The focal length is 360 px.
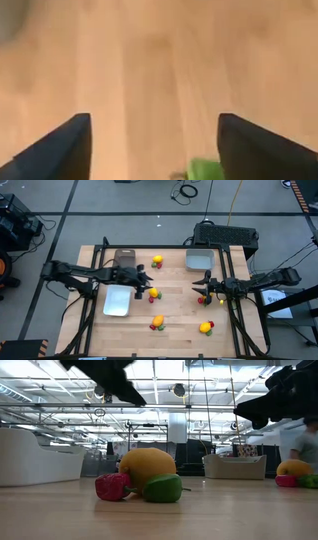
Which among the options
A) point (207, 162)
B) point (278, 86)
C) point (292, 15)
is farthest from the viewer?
point (292, 15)

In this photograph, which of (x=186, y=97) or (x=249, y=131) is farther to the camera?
(x=186, y=97)

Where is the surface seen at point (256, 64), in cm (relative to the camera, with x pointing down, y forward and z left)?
(-2.3, 33.0, -8.5)

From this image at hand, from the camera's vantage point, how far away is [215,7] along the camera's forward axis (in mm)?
371

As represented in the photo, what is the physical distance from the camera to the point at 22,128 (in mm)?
332

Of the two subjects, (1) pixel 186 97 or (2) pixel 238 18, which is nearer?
(1) pixel 186 97

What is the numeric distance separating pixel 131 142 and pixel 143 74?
0.069 m

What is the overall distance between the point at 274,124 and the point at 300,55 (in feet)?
0.238

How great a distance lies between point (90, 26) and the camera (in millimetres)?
384

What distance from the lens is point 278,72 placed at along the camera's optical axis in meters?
0.323

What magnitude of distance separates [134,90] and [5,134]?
0.425ft

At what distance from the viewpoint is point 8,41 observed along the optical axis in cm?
39.2

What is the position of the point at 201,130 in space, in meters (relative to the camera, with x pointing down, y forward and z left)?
(0.033, 0.306, -0.034)

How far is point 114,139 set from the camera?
1.026 feet

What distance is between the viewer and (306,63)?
0.323 meters

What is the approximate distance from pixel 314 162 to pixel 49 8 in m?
0.385

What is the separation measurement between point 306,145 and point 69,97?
0.680 feet

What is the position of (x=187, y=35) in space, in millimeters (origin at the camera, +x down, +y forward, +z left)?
(-54, 358, -27)

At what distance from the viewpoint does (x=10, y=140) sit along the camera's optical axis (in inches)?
12.87

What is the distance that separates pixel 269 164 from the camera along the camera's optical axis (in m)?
0.081

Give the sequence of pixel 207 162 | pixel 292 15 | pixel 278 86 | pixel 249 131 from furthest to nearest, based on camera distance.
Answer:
pixel 292 15
pixel 278 86
pixel 207 162
pixel 249 131

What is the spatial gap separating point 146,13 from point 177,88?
0.329 feet
